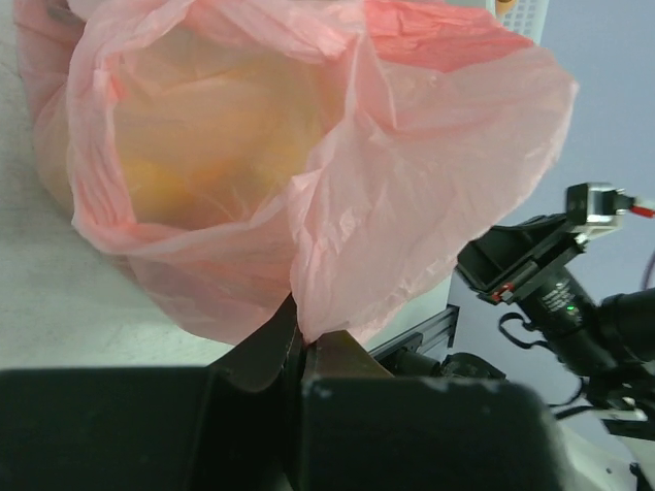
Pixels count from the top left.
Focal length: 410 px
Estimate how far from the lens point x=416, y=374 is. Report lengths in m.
0.576

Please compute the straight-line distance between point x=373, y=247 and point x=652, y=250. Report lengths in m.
0.777

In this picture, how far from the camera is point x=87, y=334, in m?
0.218

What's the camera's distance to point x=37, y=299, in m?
0.194

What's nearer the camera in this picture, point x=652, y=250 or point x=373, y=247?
point x=373, y=247

